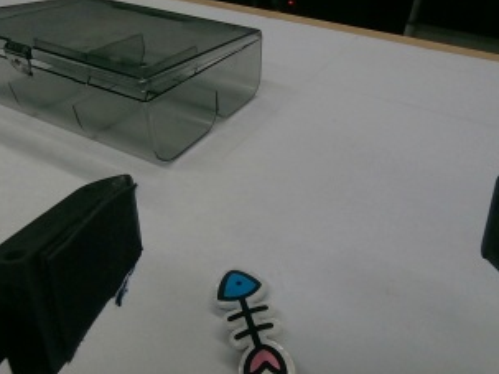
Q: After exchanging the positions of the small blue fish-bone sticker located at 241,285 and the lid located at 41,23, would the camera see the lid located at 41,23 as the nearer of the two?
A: yes
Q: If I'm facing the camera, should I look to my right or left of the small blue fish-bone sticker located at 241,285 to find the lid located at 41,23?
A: right
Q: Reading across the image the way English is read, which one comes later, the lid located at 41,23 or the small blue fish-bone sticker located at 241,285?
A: the small blue fish-bone sticker
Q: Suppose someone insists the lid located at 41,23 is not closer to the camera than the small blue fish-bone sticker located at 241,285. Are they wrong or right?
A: right
